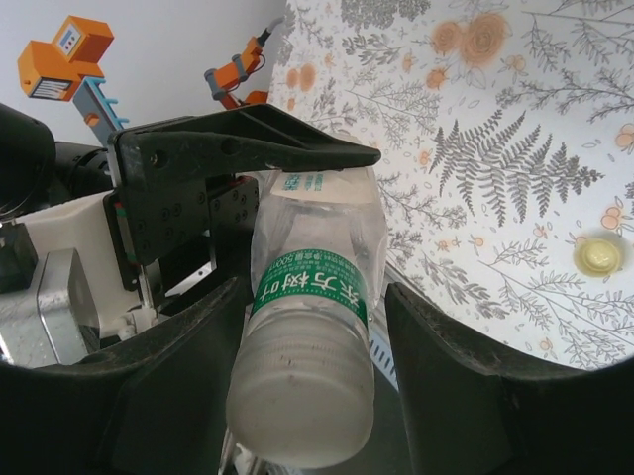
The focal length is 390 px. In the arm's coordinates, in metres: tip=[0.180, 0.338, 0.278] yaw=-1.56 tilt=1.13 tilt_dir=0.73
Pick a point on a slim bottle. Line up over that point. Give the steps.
Slim bottle: at (302, 397)
Going straight down, the gripper lands at: (314, 286)
Error right in the image ≈ 0.046 m, after correcting for the viewing angle (in raw pixels, the point is left of the landing spot)
Error up in the image ≈ -0.013 m
Image right, in the arm's axes = (cos(yaw), sin(yaw)) = (cos(-1.56), sin(-1.56)) = (0.011, -1.000)
Image up, in the arm's axes = (-sin(yaw), cos(yaw)) = (1.000, 0.011)
Move = error right × image right + error up × image up = 0.046 × (0.011, -1.000) + (-0.013) × (1.000, 0.011) = (-0.012, -0.046) m
Goal = tip + move = (0.180, 0.338) + (-0.012, -0.046) = (0.168, 0.292) m
Length of the move = √((-0.012)² + (-0.046)²) = 0.048 m
Lined up already (within 0.02 m)? 0.048 ≥ 0.02, so no
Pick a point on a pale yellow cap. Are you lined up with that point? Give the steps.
Pale yellow cap: at (598, 254)
Going straight down, the gripper lands at: (314, 286)
Error right in the image ≈ 0.006 m
Error up in the image ≈ -0.012 m, after correcting for the viewing angle (in raw pixels, the point is above the landing spot)
Image right, in the arm's axes = (cos(yaw), sin(yaw)) = (cos(-1.56), sin(-1.56)) = (0.011, -1.000)
Image up, in the arm's axes = (-sin(yaw), cos(yaw)) = (1.000, 0.011)
Move = error right × image right + error up × image up = 0.006 × (0.011, -1.000) + (-0.012) × (1.000, 0.011) = (-0.012, -0.006) m
Goal = tip + move = (0.180, 0.338) + (-0.012, -0.006) = (0.168, 0.332) m
Length of the move = √((-0.012)² + (-0.006)²) = 0.013 m
Lined up (within 0.02 m)? 0.013 < 0.02, so yes
